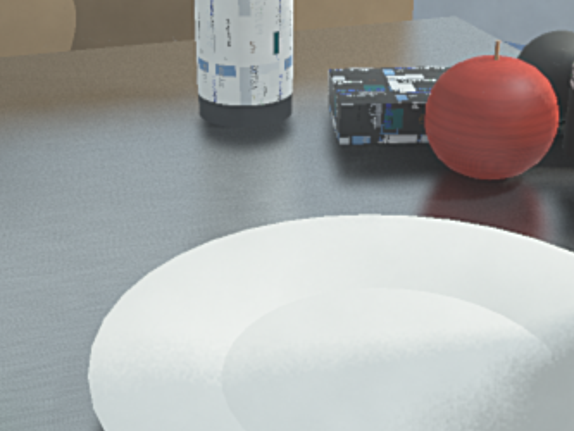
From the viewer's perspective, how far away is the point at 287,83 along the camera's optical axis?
0.638 meters

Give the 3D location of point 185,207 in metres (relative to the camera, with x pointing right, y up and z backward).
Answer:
(-0.054, 0.004, -0.525)

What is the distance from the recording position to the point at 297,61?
30.10 inches

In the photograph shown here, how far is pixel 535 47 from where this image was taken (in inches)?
24.42

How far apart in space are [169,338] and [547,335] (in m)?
0.152

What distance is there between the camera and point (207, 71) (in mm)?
628

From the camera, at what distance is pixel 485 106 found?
52.0cm

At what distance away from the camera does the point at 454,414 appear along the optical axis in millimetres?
358

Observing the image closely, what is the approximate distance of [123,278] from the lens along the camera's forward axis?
456mm

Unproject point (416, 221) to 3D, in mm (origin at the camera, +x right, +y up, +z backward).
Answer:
(61, -3, -473)

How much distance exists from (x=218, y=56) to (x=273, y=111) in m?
0.051

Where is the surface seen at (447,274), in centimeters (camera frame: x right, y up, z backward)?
(7.1, -2.6, -44.3)

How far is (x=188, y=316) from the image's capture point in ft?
1.329

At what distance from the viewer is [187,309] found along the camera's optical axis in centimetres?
40.9
